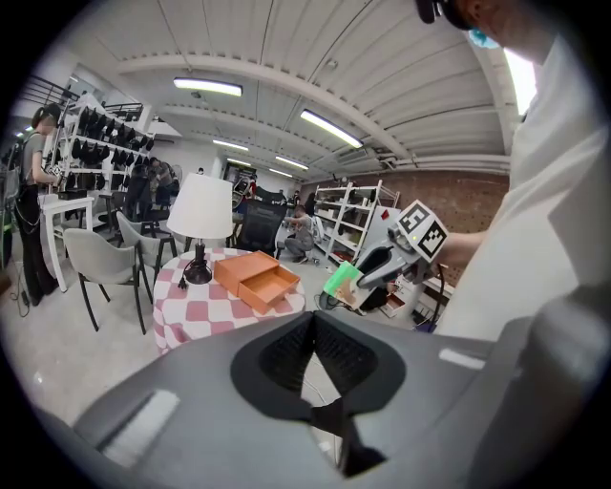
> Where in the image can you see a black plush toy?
not visible
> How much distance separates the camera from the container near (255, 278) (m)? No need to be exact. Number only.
0.5
